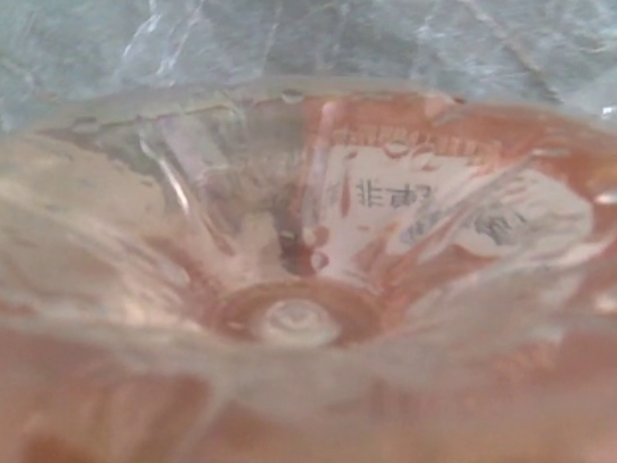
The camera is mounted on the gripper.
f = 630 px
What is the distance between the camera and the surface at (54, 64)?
About 14.0 centimeters.
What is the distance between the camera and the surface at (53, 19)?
About 13.9 centimeters.
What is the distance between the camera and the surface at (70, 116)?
About 14.1 centimeters.
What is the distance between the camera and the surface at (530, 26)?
About 16.8 centimeters.
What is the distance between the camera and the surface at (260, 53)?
About 15.1 centimeters.
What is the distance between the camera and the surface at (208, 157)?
About 14.5 centimeters.
